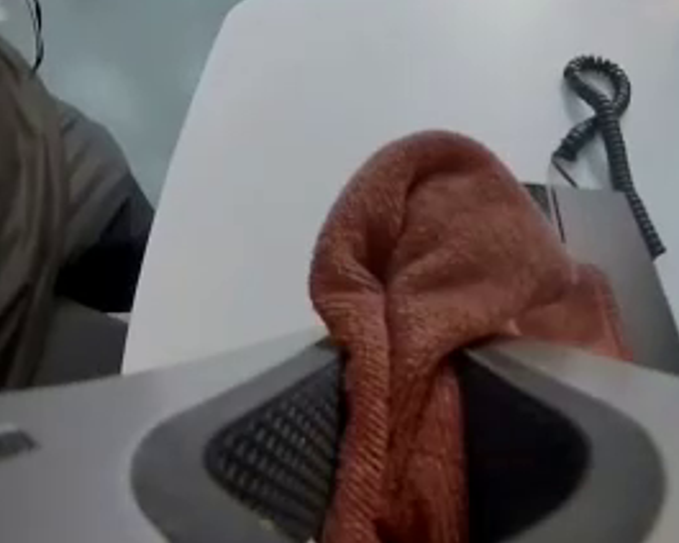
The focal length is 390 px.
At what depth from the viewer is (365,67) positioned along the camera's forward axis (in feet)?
0.916

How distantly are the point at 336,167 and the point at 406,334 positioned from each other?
0.587 feet

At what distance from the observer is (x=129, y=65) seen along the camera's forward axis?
4.766 feet

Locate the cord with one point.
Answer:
(603, 106)

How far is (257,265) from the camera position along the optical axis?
0.248m

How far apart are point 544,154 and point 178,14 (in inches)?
75.67

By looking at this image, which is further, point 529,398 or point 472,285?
point 472,285

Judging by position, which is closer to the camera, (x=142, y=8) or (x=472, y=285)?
(x=472, y=285)

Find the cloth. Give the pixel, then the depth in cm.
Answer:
(426, 254), 10.5 cm

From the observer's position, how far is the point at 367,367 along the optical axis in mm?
102

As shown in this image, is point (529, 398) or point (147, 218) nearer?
point (529, 398)

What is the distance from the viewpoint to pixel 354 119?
26.6 cm

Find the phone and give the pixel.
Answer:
(623, 265)

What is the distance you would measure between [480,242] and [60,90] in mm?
2089

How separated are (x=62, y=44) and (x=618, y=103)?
2413 millimetres

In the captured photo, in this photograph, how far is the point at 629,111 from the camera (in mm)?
225

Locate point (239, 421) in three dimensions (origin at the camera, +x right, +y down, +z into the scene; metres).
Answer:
(-0.018, 0.028, 0.073)

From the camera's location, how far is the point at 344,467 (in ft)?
0.345

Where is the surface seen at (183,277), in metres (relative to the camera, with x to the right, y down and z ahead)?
(-0.101, 0.007, 0.255)

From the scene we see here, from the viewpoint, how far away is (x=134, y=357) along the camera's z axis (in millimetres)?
247
